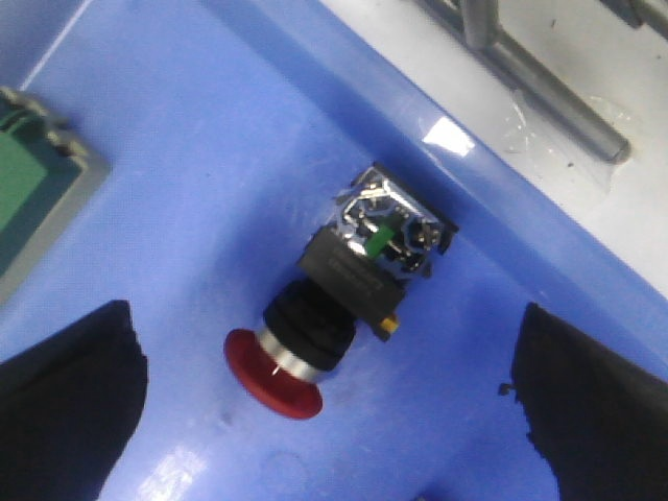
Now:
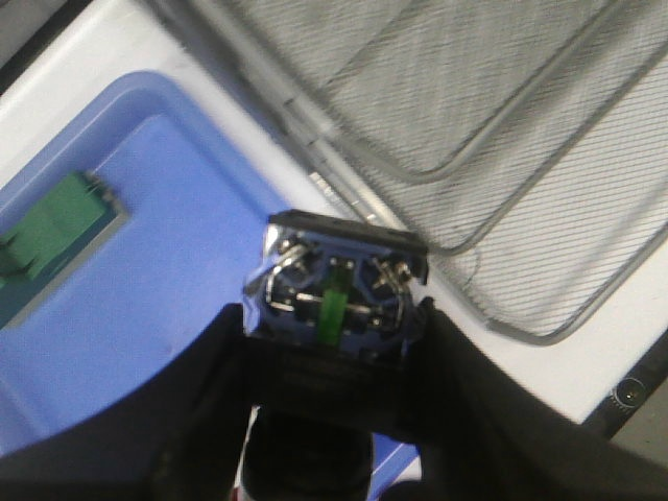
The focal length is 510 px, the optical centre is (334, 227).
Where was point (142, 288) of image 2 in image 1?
[153, 305]
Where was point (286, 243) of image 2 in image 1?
moved
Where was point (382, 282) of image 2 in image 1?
moved
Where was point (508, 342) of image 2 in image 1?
out of view
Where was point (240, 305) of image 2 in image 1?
on the gripper
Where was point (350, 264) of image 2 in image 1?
moved
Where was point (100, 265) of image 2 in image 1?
[70, 267]
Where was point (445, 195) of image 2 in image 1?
out of view
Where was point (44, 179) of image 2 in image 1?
out of view
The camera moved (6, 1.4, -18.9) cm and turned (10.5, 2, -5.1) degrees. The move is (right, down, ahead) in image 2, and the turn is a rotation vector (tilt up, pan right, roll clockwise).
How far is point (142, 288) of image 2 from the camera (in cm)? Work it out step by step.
Match in image 1: (153, 305)
Lens distortion: small
Without the rotation = (153, 305) rotated by (-10.5, -2, 5.1) degrees = (113, 388)
Shift in y = 388 − 288 = 100 px
Pixels from centre = 388 − 227 = 161 px
Depth = (focal length × move down − pixels from centre × move ahead) / shift = (510 × 1.4 − 161 × (-18.9)) / 100 = (714 − (-3042.9)) / 100 = 3756.9 / 100 = 37.6 cm
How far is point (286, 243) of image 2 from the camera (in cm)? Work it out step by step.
Match in image 1: it moved, so can't triangulate
Estimated depth ≈ 10.8 cm
